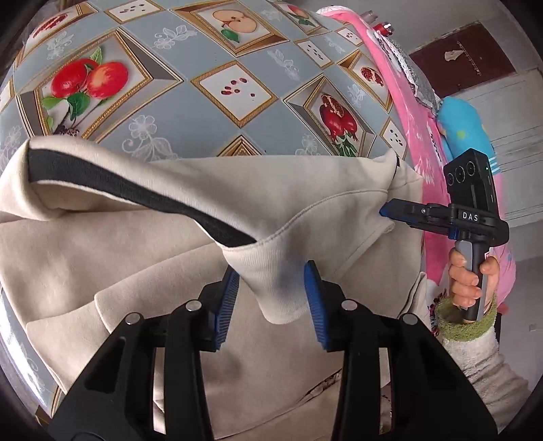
The large beige garment at (111, 244) — depth?
0.089 m

What's the distance from my viewpoint to the pink cloth at (407, 111)?
0.382 m

Which sits closer to the camera, the fruit-patterned table at (209, 68) or the ribbed cuff at (275, 282), in this frame?
The ribbed cuff

